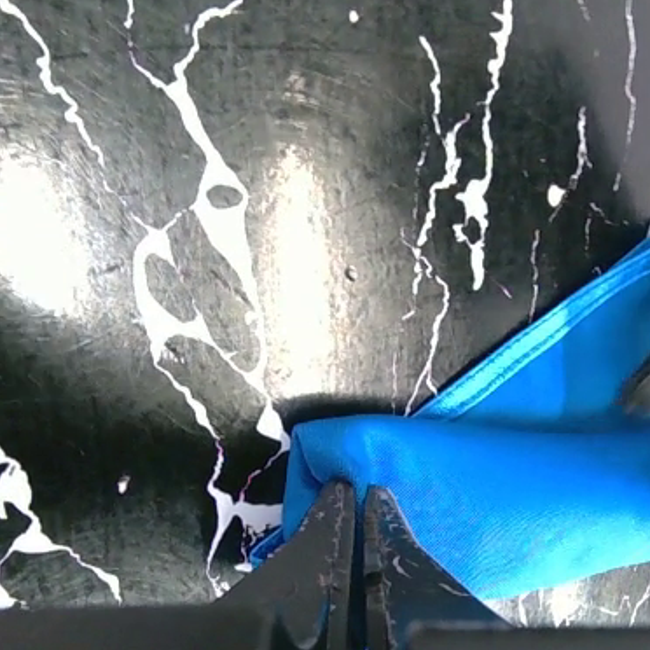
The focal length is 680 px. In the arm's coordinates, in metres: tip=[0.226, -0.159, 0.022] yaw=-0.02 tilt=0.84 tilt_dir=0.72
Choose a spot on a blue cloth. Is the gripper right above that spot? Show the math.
Blue cloth: pixel (523, 479)
Going straight down, the gripper lands at: (364, 500)
Gap right in the image: about 0.045 m
Gap up in the image: about -0.005 m, ignoring height (the point only appears above the landing spot because of the viewpoint)
Image right, in the arm's axes = (cos(yaw), sin(yaw)) = (cos(-0.02), sin(-0.02)) = (1.000, -0.020)
Image up, in the arm's axes = (-sin(yaw), cos(yaw)) = (0.020, 1.000)
Move = gap right * image right + gap up * image up = 0.045 * (1.000, -0.020) + (-0.005) * (0.020, 1.000) = (0.045, -0.006) m
Target = tip + move = (0.226, -0.159) + (0.045, -0.006) = (0.271, -0.165) m
Distance to move = sqrt(0.045^2 + (-0.006)^2) = 0.045 m
Lined up (within 0.02 m)? 0.045 >= 0.02, so no
